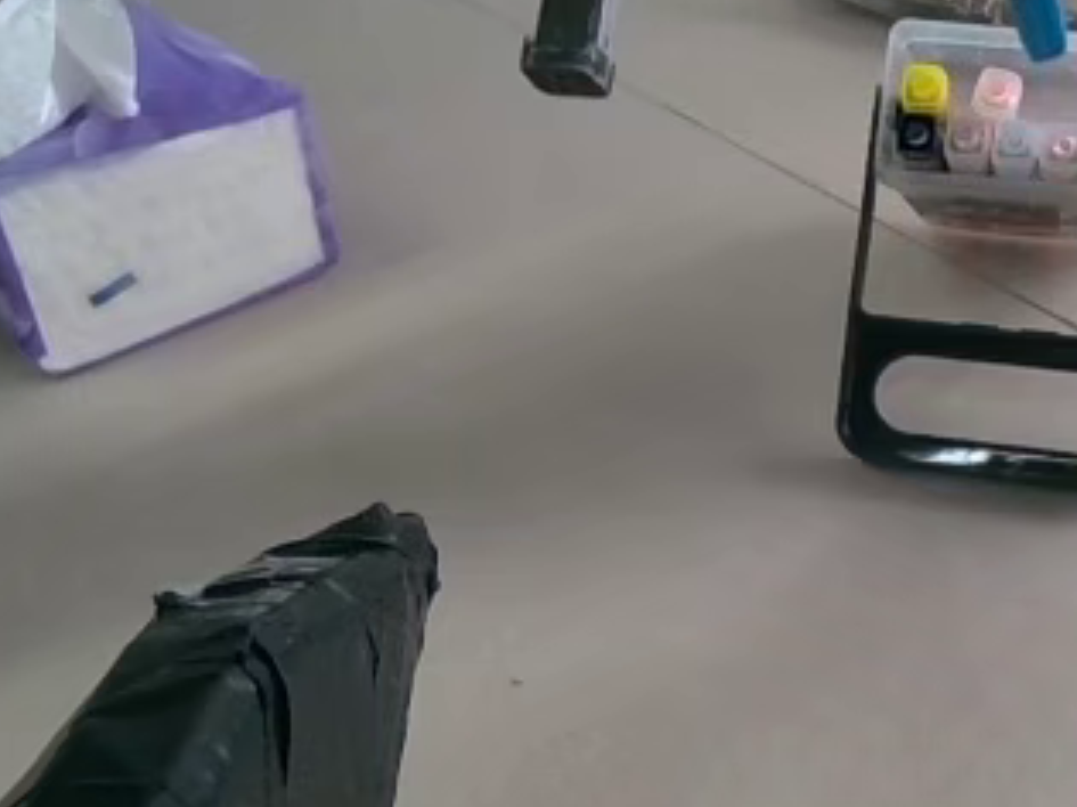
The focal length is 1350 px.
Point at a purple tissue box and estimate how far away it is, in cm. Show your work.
Pixel: (117, 234)
Edge pixels: (5, 330), (283, 82)
Apparent span = √((283 − 5)² + (330 − 82)²) = 373 px
Actual span ≈ 9.8 cm
Depth = focal length × actual span / apparent span = 1350 × 9.8 / 373 = 35.5 cm
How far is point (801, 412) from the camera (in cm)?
33.3
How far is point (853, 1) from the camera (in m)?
0.56
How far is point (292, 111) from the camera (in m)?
0.36
